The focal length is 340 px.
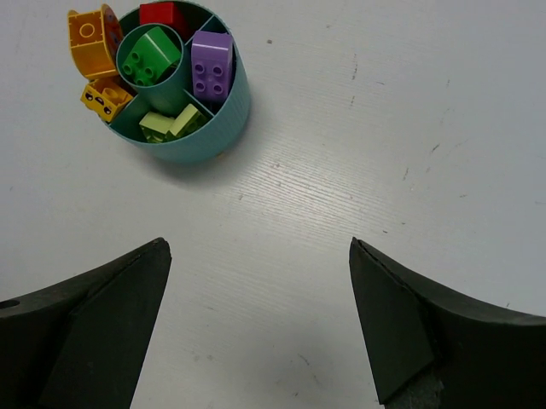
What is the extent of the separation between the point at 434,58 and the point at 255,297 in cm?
34.3

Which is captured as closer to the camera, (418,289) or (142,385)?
(418,289)

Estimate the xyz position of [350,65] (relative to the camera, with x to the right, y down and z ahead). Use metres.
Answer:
(0.091, -0.171, 0.394)

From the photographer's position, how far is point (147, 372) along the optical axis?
14.60 inches

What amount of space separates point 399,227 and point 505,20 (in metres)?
0.273

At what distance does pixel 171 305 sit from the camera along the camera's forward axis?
0.378 m

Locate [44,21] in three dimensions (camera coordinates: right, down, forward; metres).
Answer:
(-0.312, -0.257, 0.451)

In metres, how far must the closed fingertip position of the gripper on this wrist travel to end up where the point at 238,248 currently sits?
0.233

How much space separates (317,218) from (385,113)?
5.66 inches

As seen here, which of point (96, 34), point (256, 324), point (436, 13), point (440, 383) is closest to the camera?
point (440, 383)

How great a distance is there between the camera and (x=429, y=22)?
0.391 m

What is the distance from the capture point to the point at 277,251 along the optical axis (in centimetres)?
37.3

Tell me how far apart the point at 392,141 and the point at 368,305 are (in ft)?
0.972

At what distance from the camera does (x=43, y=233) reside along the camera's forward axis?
16.11 inches

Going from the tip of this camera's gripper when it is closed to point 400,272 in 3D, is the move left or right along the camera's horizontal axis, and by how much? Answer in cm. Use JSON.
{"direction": "right", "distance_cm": 4.7}

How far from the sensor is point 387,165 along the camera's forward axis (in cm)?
37.3

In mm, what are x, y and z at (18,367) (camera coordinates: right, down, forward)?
(-48, 30, 62)

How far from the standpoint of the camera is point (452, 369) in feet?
0.216

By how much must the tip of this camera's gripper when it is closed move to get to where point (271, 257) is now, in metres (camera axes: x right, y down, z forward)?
(0.005, 0.037, 0.224)

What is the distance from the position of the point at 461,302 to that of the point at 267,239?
30.0 centimetres

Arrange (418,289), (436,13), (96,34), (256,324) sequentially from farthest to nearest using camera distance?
(436,13), (256,324), (96,34), (418,289)

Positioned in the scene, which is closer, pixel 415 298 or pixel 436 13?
pixel 415 298

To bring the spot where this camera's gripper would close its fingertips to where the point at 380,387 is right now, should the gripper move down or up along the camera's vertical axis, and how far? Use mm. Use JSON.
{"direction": "down", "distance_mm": 42}

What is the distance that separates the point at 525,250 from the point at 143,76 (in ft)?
1.357

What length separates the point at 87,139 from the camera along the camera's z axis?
42.0cm

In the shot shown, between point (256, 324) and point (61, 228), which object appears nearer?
point (256, 324)

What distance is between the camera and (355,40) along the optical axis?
0.398m
